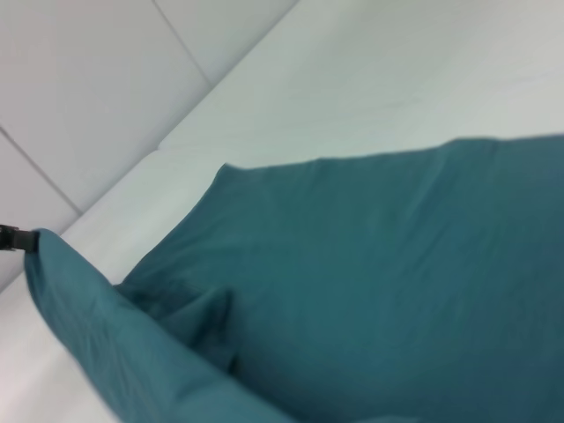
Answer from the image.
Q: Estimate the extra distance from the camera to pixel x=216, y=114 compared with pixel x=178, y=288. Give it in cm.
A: Approx. 43.9cm.
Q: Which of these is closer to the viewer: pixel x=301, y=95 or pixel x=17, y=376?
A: Pixel x=17, y=376.
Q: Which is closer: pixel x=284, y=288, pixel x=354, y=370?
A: Pixel x=354, y=370.
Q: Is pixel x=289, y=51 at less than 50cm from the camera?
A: Nope.
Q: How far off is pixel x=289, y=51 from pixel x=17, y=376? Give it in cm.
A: Approx. 71.5cm.
